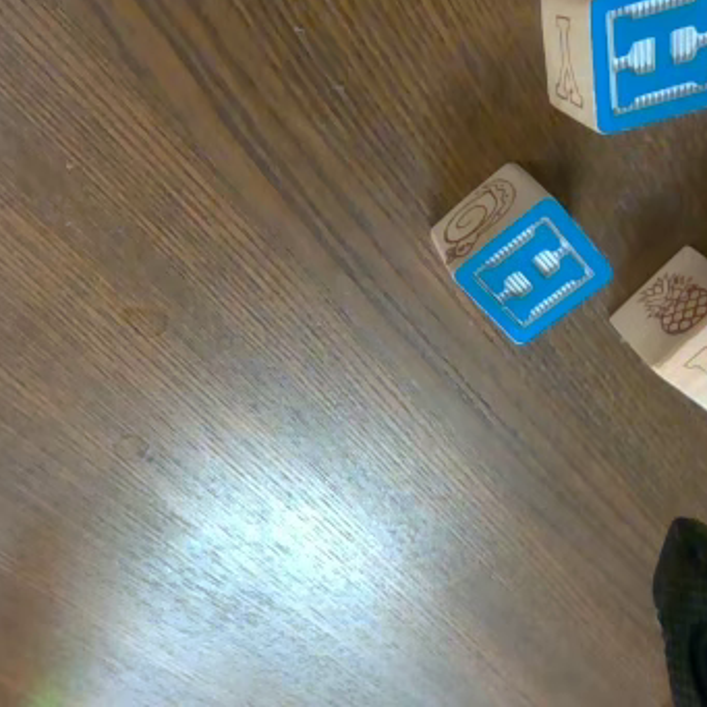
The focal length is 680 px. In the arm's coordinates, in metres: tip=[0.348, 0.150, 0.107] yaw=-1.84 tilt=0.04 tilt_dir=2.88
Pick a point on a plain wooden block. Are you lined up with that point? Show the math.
Plain wooden block: pixel (699, 326)
Spot straight below the gripper: (280, 261)
Gap right in the picture ≈ 0.109 m
Gap up in the picture ≈ -0.005 m
Picture right, in the arm's axes = (cos(yaw), sin(yaw)) = (cos(-1.84), sin(-1.84)) = (-0.266, -0.964)
Picture up, in the arm's axes = (-sin(yaw), cos(yaw)) = (0.964, -0.266)
Move = gap right × picture right + gap up × picture up = 0.109 × (-0.266, -0.964) + (-0.005) × (0.964, -0.266) = (-0.034, -0.104) m
New position = tip + move = (0.348, 0.150) + (-0.034, -0.104) = (0.314, 0.046) m
Distance to move = √((-0.034)² + (-0.104)²) = 0.109 m
Lined up (within 0.02 m)? 0.109 ≥ 0.02, so no
